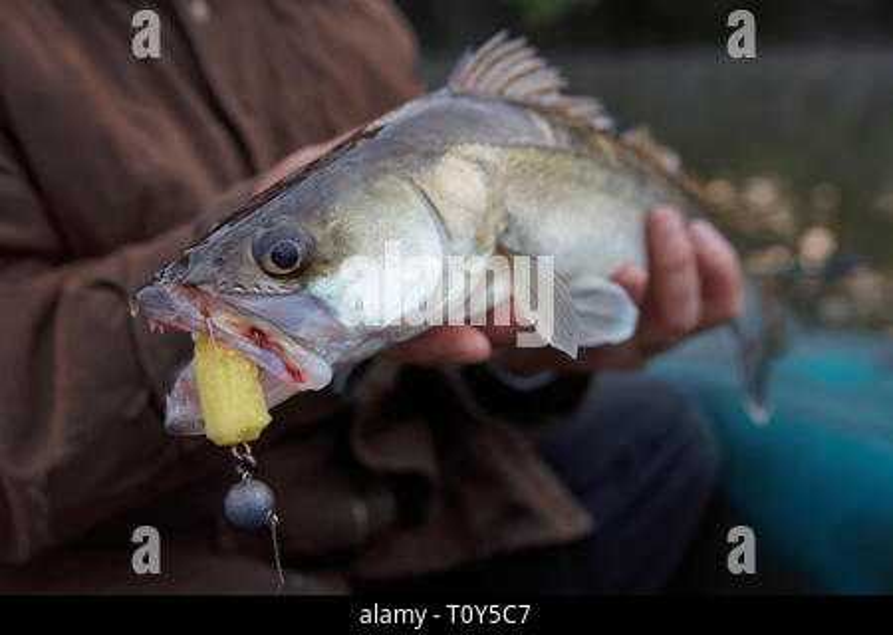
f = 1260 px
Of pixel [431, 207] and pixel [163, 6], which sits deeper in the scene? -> pixel [163, 6]
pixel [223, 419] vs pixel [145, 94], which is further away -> pixel [145, 94]
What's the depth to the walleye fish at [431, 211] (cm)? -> about 43.7 cm
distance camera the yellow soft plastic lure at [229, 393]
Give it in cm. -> about 38.5 cm
